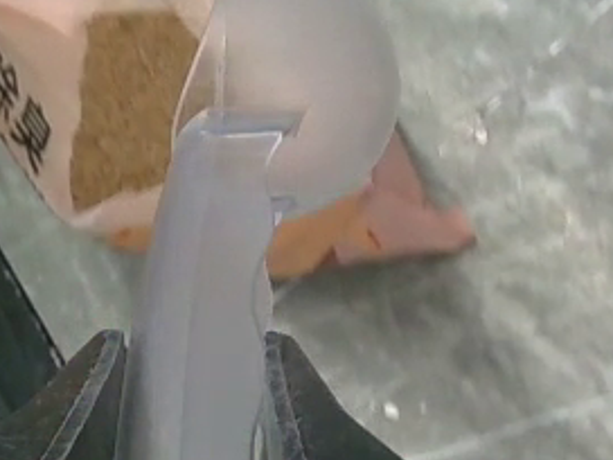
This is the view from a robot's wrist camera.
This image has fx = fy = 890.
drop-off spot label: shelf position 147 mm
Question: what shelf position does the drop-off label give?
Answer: 147 mm

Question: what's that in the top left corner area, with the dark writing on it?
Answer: it's a pinkish bag with a clear patch showing brown contents.

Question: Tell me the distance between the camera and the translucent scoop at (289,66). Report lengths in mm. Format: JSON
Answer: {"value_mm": 182}

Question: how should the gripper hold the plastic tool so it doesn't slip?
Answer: keep a firm, even grip on the handle from both sides without squeezing too hard.

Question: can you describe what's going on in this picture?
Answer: a gripper with dark fingers is holding a translucent plastic scoop by its handle. behind the scoop, a pinkish bag with dark lettering and a see-through patch showing something brown lies on a mottled grey-green surface.

